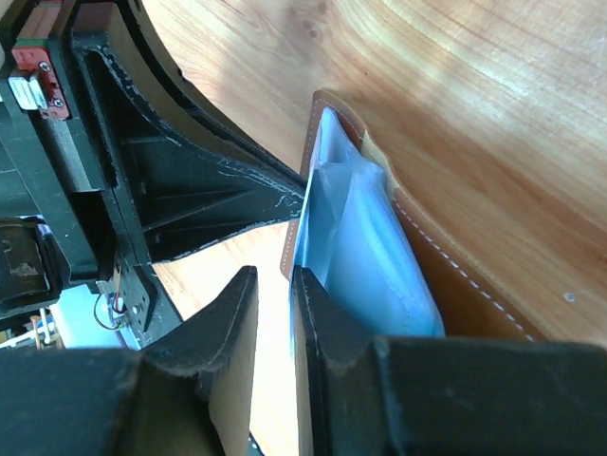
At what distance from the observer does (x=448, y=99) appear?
0.15m

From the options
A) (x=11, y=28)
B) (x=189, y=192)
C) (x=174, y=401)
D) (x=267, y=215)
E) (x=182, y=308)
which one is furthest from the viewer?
(x=182, y=308)

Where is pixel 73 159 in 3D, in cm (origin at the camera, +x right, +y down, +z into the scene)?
(-6.8, -2.0, 11.4)

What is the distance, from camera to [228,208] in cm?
17.6

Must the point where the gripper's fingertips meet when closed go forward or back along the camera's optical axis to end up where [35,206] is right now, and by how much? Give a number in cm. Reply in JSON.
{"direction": "back", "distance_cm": 1.9}

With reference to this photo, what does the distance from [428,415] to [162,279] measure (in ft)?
1.22

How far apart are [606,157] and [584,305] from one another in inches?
1.79

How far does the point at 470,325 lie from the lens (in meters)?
0.16

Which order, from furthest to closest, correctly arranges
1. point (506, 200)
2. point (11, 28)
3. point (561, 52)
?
point (506, 200) > point (561, 52) > point (11, 28)

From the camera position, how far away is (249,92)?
0.22m

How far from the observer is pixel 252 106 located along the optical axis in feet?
0.74

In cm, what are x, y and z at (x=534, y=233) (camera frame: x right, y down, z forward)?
(7.5, 0.2, 13.7)

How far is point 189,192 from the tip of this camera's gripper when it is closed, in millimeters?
46

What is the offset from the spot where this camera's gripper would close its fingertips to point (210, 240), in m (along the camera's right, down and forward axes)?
(-0.025, -0.011, 0.032)

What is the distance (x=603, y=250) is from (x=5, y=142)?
17.1cm

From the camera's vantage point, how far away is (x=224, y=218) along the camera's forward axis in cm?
18.0

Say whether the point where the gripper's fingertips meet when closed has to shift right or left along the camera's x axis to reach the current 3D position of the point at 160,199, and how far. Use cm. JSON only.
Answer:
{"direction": "left", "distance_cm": 4.1}

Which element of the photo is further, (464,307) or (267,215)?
(267,215)

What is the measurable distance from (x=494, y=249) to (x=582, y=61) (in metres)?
0.06

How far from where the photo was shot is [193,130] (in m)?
0.14

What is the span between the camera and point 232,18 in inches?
8.67

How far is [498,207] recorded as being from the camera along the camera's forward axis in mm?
143

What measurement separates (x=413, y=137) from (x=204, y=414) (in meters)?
0.13

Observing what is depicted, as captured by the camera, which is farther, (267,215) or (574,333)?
(267,215)

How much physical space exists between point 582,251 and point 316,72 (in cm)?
12.5

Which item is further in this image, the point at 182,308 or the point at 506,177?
the point at 182,308

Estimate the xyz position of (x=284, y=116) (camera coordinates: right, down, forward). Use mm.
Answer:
(-10, -57, 208)
